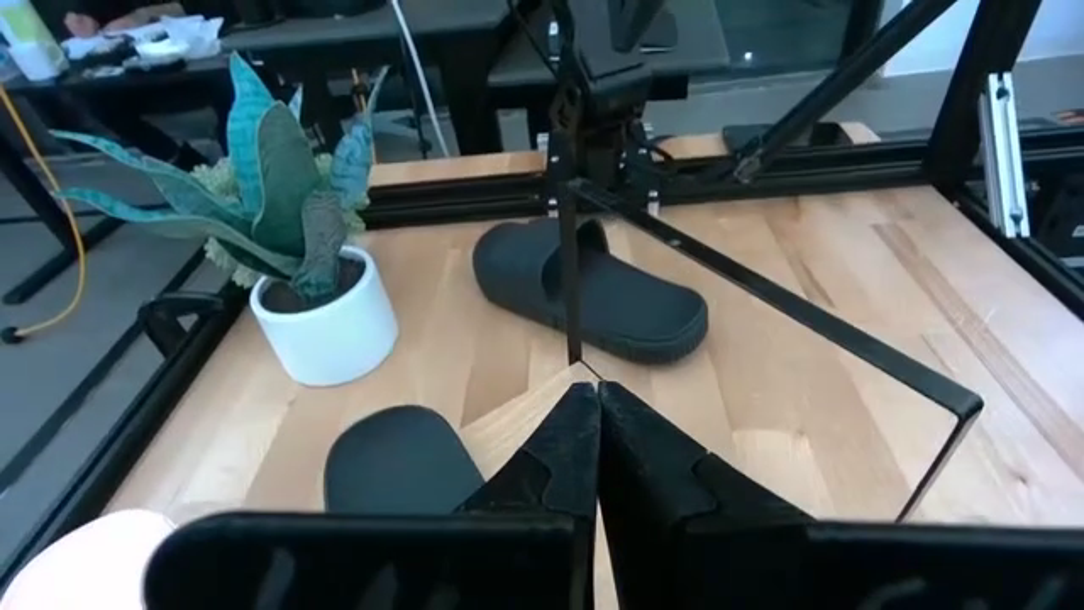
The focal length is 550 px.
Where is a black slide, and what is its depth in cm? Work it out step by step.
Location: (400, 471)
Edge pixels: (327, 460), (471, 460)
Apparent size = 471 - 327 = 144 px
Physical size ~ 7.8 cm
Depth = focal length * physical size / apparent size = 550 * 7.8 / 144 = 29.8 cm
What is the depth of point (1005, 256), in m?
0.480
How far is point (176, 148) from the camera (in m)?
2.293
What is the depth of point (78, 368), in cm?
190.4
